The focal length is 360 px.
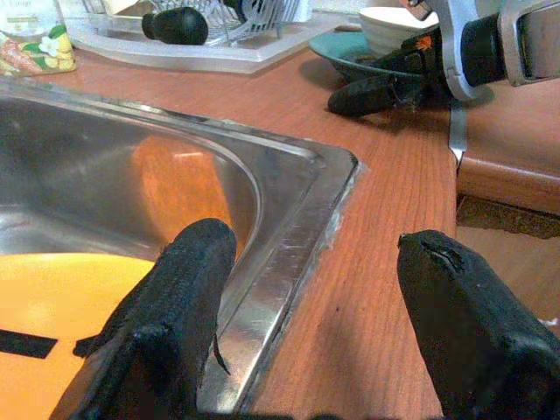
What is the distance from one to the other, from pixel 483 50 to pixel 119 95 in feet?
1.05

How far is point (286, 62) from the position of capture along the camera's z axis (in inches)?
18.07

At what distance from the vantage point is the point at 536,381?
56 millimetres

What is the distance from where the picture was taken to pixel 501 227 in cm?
32.5

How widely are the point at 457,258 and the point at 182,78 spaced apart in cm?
38.8

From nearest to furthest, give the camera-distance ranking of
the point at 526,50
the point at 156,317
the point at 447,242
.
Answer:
the point at 156,317
the point at 447,242
the point at 526,50

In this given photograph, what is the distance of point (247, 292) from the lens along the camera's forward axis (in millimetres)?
151

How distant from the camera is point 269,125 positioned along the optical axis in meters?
0.30

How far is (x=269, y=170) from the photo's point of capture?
0.772 feet

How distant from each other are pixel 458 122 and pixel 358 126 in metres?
0.10

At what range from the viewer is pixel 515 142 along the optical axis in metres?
0.31

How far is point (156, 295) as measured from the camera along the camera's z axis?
0.07m

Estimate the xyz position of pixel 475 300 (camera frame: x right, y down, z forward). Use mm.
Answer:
(37, 17, 67)

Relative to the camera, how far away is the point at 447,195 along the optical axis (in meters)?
0.23

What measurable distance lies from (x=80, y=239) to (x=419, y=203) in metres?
0.34

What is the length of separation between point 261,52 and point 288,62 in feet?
0.13

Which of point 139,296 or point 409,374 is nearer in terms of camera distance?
point 139,296

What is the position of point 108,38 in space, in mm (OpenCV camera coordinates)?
(-223, -224, 445)

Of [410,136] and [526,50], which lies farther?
[410,136]

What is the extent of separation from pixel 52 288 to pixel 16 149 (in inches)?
5.77

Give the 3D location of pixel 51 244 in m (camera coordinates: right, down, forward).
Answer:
(-0.245, 0.034, 0.368)

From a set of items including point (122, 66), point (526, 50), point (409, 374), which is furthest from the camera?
point (122, 66)

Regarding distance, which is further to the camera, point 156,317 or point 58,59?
point 58,59
